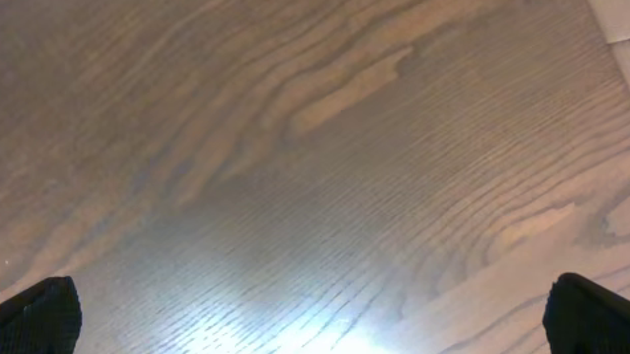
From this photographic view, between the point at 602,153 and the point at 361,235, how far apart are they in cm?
22.7

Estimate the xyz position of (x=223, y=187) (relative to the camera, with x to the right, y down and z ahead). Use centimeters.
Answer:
(-7.3, 0.8, 34.4)

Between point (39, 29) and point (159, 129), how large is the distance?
113 millimetres

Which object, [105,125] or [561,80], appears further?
[561,80]

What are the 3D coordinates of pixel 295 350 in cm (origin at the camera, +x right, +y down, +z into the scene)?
(-1.7, 14.5, 36.8)

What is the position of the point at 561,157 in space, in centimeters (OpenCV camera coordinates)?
(21.5, -1.8, 37.3)

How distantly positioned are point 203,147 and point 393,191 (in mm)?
158

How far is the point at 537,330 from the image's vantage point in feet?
1.285

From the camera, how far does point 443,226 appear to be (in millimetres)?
369

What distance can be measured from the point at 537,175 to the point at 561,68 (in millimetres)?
94

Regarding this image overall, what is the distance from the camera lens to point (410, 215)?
36.4cm

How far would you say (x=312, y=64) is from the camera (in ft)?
1.111

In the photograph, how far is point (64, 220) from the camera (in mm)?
333

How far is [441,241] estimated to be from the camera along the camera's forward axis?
37.0cm

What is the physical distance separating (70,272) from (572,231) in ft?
1.388

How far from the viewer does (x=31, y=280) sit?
33.6 centimetres

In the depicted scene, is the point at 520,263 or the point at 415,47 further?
the point at 520,263

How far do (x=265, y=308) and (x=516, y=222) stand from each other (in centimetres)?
22.7

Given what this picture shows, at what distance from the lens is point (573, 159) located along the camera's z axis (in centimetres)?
37.4

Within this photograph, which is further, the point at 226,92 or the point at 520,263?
the point at 520,263

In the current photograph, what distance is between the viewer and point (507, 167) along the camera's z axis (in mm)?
368
